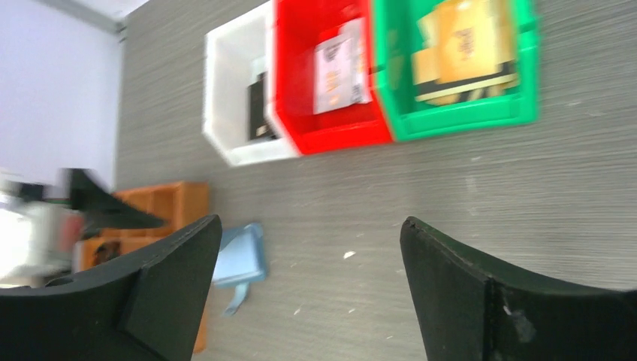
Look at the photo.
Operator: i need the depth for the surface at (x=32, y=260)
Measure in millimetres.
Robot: 206 millimetres.
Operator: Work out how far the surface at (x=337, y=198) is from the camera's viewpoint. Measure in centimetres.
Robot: 39.3 centimetres.
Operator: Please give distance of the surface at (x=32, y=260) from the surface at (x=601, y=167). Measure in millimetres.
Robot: 420 millimetres.
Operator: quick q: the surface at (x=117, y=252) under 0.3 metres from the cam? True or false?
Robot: False.
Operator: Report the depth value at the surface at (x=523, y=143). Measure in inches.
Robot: 11.4 inches.
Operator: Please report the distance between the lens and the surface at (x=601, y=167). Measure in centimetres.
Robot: 25.9 centimetres.
